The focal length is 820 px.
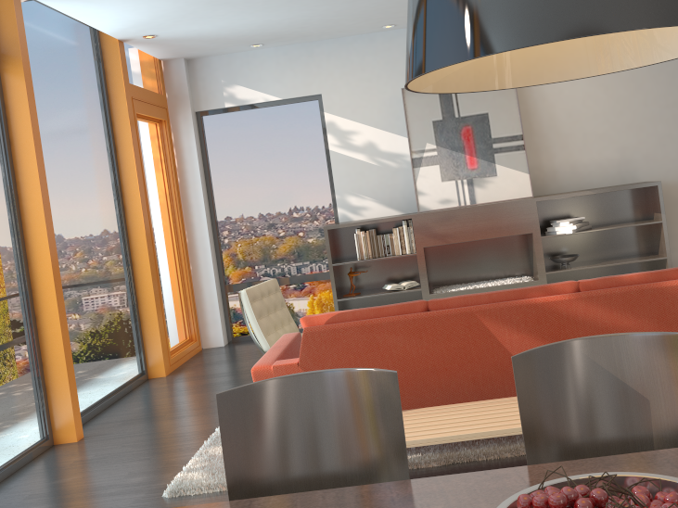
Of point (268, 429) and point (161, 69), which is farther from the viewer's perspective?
point (161, 69)

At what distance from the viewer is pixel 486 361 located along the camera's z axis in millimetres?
4119

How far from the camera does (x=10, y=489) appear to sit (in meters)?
4.99

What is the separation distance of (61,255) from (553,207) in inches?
193

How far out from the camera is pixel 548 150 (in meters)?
8.68

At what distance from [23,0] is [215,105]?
2.95 m

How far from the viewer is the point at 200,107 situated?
9031 mm

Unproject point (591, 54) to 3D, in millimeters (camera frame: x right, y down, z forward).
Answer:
(511, -405, 1624)

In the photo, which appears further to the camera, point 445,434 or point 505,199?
point 505,199

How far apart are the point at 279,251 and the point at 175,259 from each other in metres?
1.11

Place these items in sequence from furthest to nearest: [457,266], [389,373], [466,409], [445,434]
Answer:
[457,266]
[466,409]
[445,434]
[389,373]

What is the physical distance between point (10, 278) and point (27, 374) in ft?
2.16

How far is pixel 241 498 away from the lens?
2180 millimetres

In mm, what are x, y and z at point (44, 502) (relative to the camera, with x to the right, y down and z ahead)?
(-1596, 1347, 4650)

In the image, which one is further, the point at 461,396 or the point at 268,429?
the point at 461,396

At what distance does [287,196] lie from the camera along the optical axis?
9.09 metres

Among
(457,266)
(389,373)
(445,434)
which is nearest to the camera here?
(389,373)

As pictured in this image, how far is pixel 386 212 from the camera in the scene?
8.91m

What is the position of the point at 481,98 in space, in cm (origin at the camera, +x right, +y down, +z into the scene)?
(151, -164, 853)

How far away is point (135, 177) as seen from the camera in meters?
7.68

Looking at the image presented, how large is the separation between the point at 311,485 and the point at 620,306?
2.31 metres

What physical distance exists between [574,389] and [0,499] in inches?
150

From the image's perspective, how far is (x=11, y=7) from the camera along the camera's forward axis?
18.6 ft
